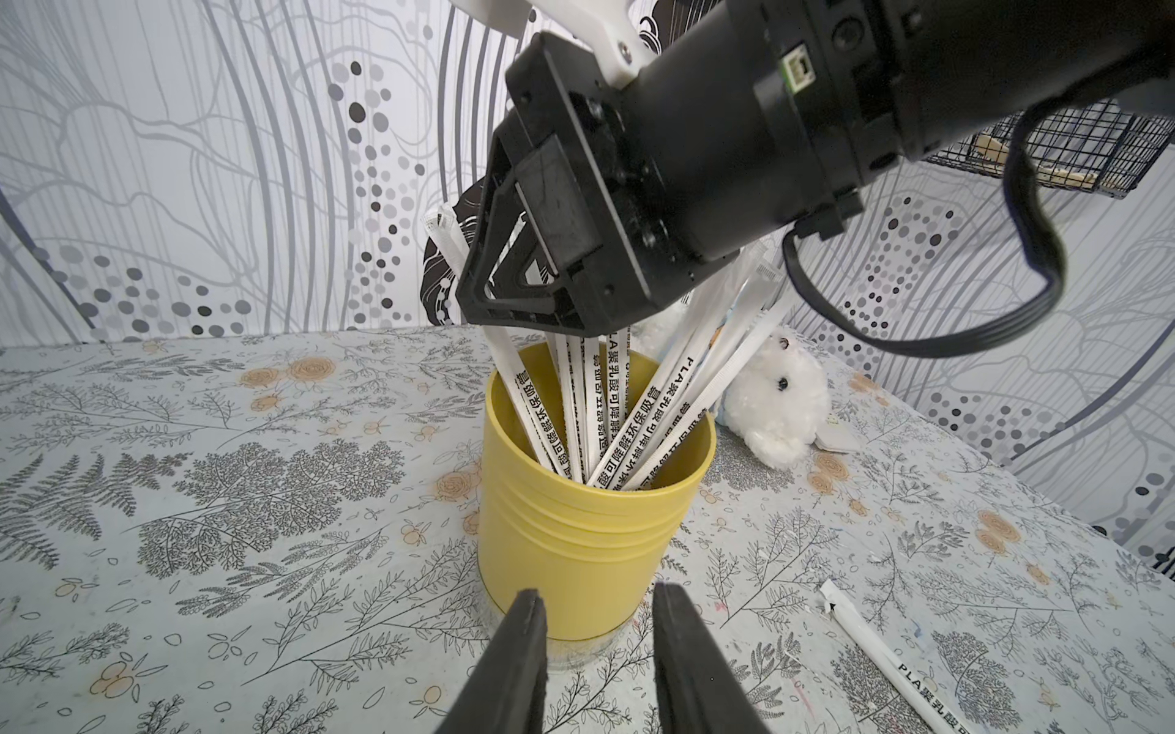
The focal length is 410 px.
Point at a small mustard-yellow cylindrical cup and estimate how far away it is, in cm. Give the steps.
Position in the image: (573, 541)
Opposite edges: (482, 496), (672, 535)
Apparent size = √((672 - 482)² + (535 - 496)²) = 194 px
Physical size ≈ 9.1 cm
Distance = focal length · physical size / apparent size = 410 · 9.1 / 194 = 19.2 cm
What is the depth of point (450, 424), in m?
0.392
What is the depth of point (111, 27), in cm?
31.6
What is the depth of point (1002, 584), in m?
0.387
